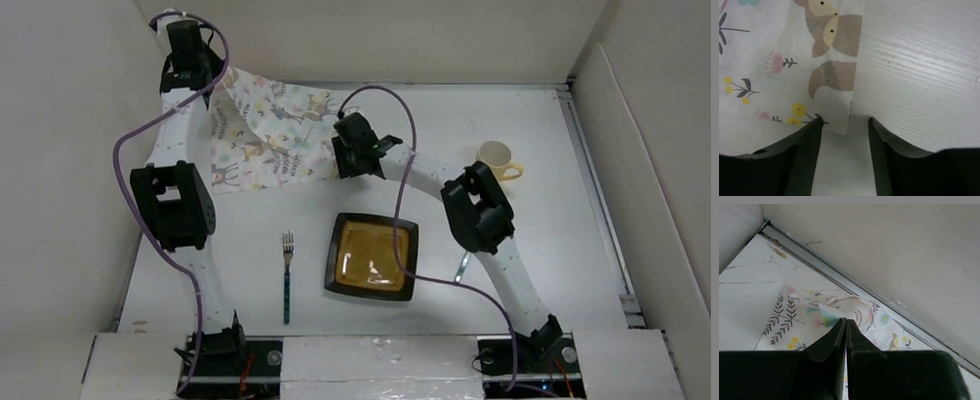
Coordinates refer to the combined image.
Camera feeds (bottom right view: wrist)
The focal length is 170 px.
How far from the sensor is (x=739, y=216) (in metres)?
0.29

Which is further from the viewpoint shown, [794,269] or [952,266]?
[794,269]

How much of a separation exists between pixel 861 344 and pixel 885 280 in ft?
0.98

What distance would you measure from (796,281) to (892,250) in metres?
0.21

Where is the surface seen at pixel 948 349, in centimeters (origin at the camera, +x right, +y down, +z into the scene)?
(31.1, 15.0, 52.2)

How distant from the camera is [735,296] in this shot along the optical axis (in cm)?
31.2

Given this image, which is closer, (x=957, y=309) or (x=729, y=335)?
(x=729, y=335)

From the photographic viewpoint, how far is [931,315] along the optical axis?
412mm

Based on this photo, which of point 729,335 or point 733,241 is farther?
point 733,241

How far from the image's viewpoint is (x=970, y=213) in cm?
18.7

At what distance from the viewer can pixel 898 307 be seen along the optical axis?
449 mm

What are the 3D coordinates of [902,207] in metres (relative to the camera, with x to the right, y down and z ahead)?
(0.067, -0.121, 0.215)

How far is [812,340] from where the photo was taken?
0.35 m

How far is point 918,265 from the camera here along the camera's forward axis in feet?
0.94

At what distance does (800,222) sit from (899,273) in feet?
0.71

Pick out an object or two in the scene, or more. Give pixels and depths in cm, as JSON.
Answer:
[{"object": "placemat", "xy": [786, 323], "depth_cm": 33.8}]

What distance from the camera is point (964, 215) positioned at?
0.19 meters

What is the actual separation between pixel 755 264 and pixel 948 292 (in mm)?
376
